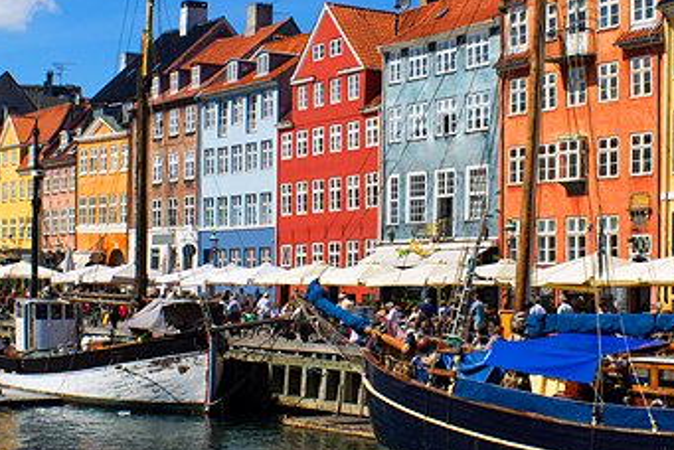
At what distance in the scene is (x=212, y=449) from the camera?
37237 millimetres

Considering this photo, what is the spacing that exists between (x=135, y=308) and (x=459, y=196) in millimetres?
14290

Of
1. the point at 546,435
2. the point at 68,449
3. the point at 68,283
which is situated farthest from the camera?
the point at 68,283

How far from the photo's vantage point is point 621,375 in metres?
29.4

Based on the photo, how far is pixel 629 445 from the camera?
2679cm

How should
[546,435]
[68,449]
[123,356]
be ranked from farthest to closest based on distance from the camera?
[123,356], [68,449], [546,435]

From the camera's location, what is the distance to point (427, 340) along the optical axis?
3635 centimetres

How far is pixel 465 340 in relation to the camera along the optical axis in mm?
38738

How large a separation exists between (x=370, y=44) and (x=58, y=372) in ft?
87.9

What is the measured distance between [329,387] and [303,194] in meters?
29.2

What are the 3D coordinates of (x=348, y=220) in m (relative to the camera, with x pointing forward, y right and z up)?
(68.90, 0.55, 0.23)

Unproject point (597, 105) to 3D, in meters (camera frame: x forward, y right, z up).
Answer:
(53.26, 9.33, 4.27)

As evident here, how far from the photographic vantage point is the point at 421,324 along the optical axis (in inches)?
1686

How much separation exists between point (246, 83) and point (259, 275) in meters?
23.5

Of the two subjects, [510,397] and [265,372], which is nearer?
[510,397]

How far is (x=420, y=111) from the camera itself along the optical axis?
64135mm

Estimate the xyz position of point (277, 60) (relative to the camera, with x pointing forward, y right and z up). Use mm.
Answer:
(77485, -3072, 8549)

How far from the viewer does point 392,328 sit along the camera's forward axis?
40756mm

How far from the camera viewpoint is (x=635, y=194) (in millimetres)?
51323

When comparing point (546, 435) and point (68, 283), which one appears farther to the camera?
point (68, 283)

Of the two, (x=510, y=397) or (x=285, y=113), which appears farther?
(x=285, y=113)

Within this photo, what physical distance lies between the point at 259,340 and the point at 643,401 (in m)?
21.2

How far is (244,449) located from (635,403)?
11.5 m
